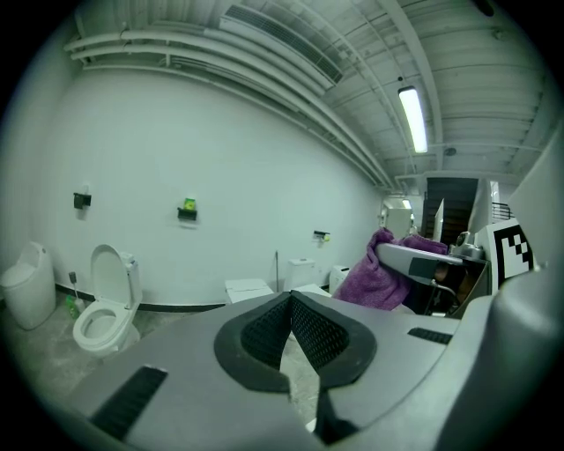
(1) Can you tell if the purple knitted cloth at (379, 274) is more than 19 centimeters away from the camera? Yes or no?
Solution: No
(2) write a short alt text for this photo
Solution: a fisheye view from a gripper of a white room with several toilets along the wall.
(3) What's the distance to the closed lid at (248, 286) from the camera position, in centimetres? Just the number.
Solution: 119
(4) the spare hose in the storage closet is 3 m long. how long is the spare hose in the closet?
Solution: 3 m
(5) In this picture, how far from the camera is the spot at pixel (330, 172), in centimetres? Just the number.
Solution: 216
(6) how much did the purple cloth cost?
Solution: can't tell from the photo
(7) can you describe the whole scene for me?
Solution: it's a wide fisheye view of a room with a plain pale wall, several white toilets and exposed pipes near the ceiling. a gripper with dark, textured fingers is in the foreground, and a purple cloth hangs by a counter on the right. a bright light fixture hangs from the ceiling.
